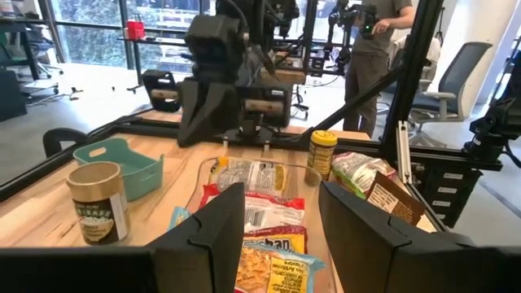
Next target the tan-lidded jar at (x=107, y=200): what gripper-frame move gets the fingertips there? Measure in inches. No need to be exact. left by 8, down by 5, forward by 7
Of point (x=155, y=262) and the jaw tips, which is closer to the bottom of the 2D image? point (x=155, y=262)
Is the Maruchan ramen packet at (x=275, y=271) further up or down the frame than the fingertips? down
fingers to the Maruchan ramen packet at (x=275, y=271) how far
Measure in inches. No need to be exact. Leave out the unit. 5
